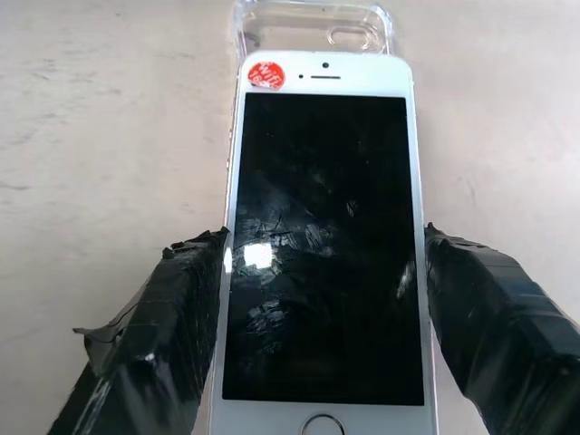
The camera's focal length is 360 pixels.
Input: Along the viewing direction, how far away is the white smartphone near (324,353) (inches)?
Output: 4
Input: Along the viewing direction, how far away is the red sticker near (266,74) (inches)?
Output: 5
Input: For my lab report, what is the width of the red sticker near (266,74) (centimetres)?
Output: 1
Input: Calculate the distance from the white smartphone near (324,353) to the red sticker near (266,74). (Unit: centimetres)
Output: 9
